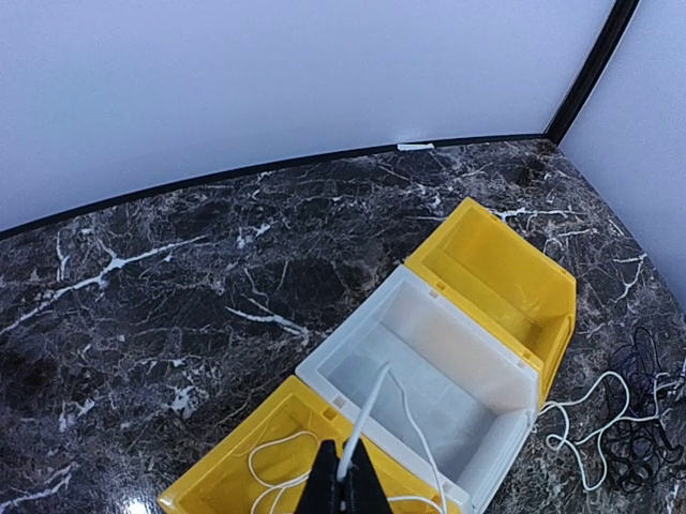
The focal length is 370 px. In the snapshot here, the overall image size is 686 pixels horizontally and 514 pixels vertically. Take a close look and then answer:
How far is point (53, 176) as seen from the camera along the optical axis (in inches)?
13.35

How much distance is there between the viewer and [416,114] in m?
0.51

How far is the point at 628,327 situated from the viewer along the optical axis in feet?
1.24

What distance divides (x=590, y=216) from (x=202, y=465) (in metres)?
0.62

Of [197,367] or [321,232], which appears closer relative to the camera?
[197,367]

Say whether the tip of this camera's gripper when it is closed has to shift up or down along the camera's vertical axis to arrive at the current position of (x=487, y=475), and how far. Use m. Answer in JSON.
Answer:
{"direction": "down", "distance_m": 0.109}

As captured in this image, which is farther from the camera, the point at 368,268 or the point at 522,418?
the point at 368,268

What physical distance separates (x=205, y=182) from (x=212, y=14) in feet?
0.64

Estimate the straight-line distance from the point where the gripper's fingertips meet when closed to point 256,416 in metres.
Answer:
0.13

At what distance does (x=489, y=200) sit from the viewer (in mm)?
470

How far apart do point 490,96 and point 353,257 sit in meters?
0.38

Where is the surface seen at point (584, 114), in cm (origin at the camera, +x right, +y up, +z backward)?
(51.1, 29.4, -58.9)

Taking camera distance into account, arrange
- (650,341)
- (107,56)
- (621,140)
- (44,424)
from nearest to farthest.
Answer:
(44,424)
(107,56)
(650,341)
(621,140)

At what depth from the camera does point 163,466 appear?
23.7cm

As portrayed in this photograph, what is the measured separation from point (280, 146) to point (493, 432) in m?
0.41

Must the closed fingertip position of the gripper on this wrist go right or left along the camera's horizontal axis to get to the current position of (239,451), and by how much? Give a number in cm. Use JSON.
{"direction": "left", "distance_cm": 6.4}

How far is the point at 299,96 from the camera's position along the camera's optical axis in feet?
1.35

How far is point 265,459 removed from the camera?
252 mm

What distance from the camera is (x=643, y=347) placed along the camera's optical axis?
1.191 feet

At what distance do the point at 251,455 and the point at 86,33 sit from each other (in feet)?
1.30

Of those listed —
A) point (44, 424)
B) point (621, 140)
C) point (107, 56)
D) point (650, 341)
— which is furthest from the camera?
point (621, 140)

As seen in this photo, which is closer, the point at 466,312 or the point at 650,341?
the point at 466,312

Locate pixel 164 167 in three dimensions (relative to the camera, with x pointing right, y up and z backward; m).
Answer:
(-0.208, 0.112, -0.411)

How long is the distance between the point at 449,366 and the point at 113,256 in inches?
13.71

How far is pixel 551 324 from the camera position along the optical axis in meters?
0.34

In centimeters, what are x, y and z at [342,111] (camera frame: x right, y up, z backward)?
(1.1, 19.2, -45.6)

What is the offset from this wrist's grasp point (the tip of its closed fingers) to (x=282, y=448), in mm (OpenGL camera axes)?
(-43, -94, -167)
